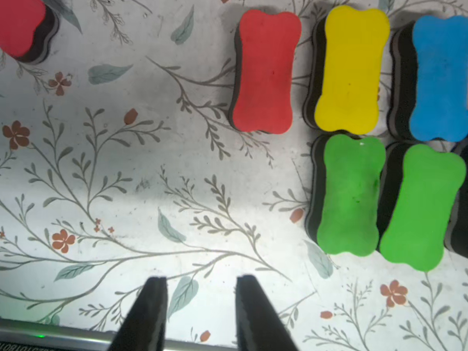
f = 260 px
In three-dimensional space, how far apart are the red eraser at <269, 34> and the blue eraser at <443, 39>?
A) 15.4 inches B) 30.0 inches C) 4.1 inches D) 7.9 inches
C
Can you estimate how wide the red eraser at <269, 34> actually is?
A) 1.3 inches B) 0.8 inches C) 0.5 inches D) 2.1 inches
A
